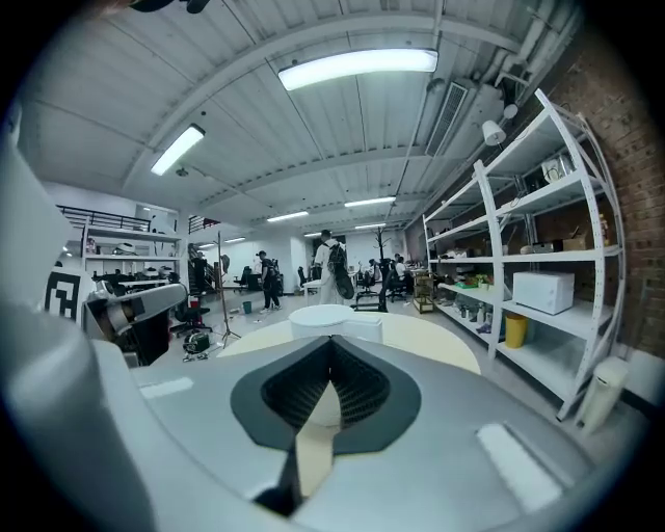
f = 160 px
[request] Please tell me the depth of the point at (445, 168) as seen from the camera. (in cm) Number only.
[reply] 254.6
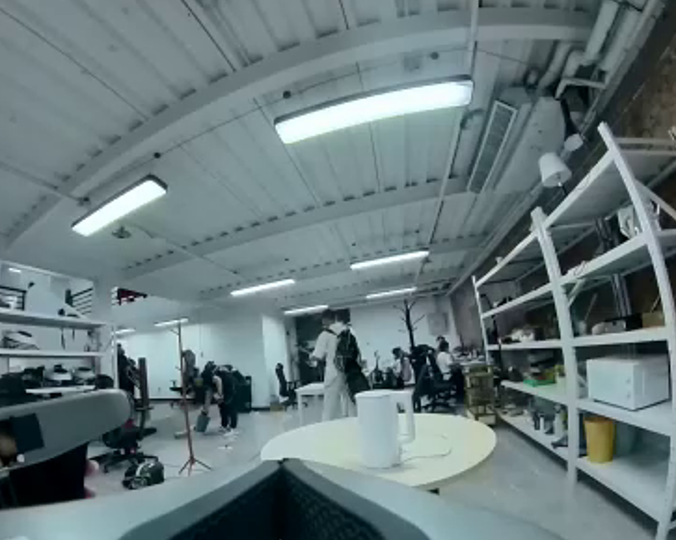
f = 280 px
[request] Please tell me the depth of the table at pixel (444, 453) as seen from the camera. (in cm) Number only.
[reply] 82.4
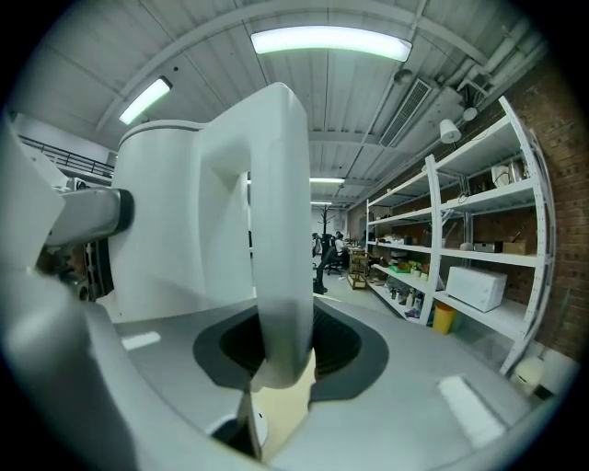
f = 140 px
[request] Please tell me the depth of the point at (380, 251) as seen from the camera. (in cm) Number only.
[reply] 317.3
